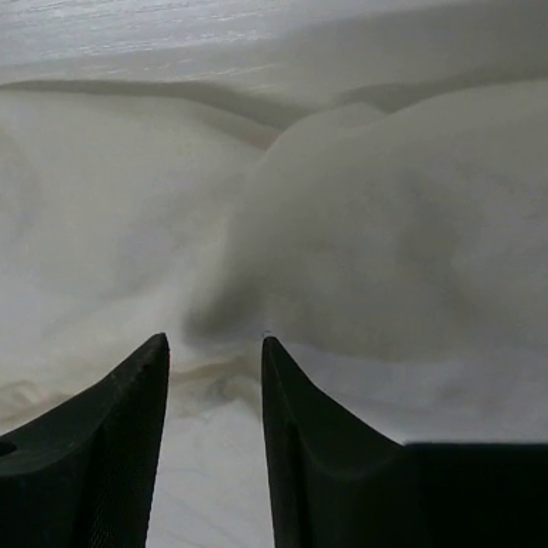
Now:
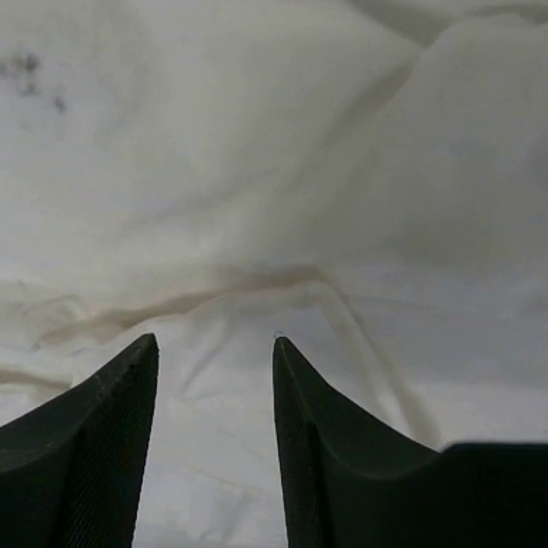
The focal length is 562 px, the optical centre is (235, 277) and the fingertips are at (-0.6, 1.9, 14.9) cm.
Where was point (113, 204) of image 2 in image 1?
[31, 305]
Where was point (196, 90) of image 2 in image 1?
[78, 201]
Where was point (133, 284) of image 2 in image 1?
[70, 371]
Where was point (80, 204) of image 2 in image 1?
[4, 305]
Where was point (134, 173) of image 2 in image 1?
[41, 278]
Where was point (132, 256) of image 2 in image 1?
[61, 348]
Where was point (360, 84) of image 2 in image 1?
[222, 184]
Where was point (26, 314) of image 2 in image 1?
out of view
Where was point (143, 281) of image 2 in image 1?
[78, 369]
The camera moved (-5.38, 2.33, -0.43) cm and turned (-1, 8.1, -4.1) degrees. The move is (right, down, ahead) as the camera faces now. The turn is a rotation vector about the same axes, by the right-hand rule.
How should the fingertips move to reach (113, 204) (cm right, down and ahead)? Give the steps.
In image 1: (31, 305)
Lens distortion: small
Without the rotation = (31, 305) rotated by (1, -8.1, 4.1) degrees = (-66, 278)
Parallax in x = -66 - 113 = -179 px
Pixels from centre = -66 - 235 = -301 px
Depth = (focal length · move right - pixels from centre · move ahead) / parallax = (562 · (-5.38) - (-301) · (-0.43)) / (-179) = (-3023.56 - 129.43) / (-179) = -3152.99 / (-179) = 17.6 cm
Right of the camera = (x - centre x) · depth / focal length = (113 - 235) · 17.6 / 562 = -3.8 cm
Down from the camera = (y - centre y) · depth / focal length = (204 - 277) · 17.6 / 562 = -2.3 cm
Offset = (right, down, depth) - fingertips = (-3.8, -2.3, 17.6) - (-0.6, 1.9, 14.9) = (-3.2, -4.2, 2.7) cm
If I closed now, would that point be between the fingertips? no
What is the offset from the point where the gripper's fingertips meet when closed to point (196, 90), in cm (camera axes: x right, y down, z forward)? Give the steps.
In image 1: (78, 201)
Lens distortion: small
Without the rotation = (78, 201) rotated by (1, -8.1, 4.1) degrees = (-6, 172)
Parallax in x = -6 - 196 = -202 px
Pixels from centre = -6 - 235 = -241 px
Depth = (focal length · move right - pixels from centre · move ahead) / parallax = (562 · (-5.38) - (-241) · (-0.43)) / (-202) = (-3023.56 - 103.63) / (-202) = -3127.19 / (-202) = 15.5 cm
Right of the camera = (x - centre x) · depth / focal length = (196 - 235) · 15.5 / 562 = -1.1 cm
Down from the camera = (y - centre y) · depth / focal length = (90 - 277) · 15.5 / 562 = -5.2 cm
Offset = (right, down, depth) - fingertips = (-1.1, -5.2, 15.5) - (-0.6, 1.9, 14.9) = (-0.5, -7.1, 0.6) cm
If I closed now, would that point be between the fingertips? no
